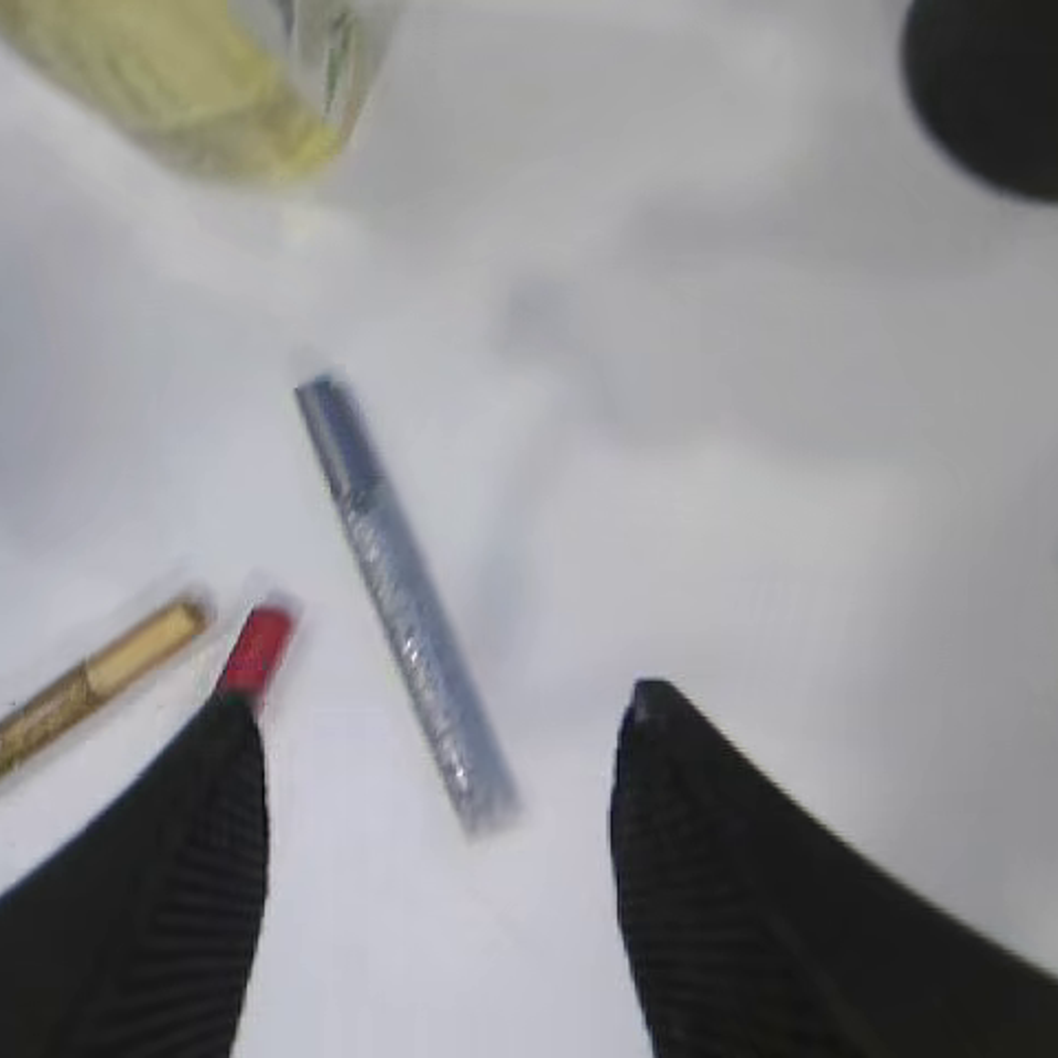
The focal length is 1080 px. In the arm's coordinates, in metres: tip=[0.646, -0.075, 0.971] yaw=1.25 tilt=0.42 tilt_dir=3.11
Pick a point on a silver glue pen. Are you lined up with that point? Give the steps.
Silver glue pen: at (400, 598)
Going straight down, the gripper lands at: (501, 566)
Gap right in the picture ≈ -0.027 m
Gap up in the picture ≈ -0.008 m
Picture right, in the arm's axes = (cos(yaw), sin(yaw)) = (cos(1.25), sin(1.25)) = (0.315, 0.949)
Picture up, in the arm's axes = (-sin(yaw), cos(yaw)) = (-0.949, 0.315)
Move = gap right × picture right + gap up × picture up = -0.027 × (0.315, 0.949) + (-0.008) × (-0.949, 0.315) = (-0.001, -0.028) m
New position = tip + move = (0.646, -0.075) + (-0.001, -0.028) = (0.645, -0.103) m
Distance to move = √((-0.001)² + (-0.028)²) = 0.028 m
Lined up (within 0.02 m)? 0.028 ≥ 0.02, so no
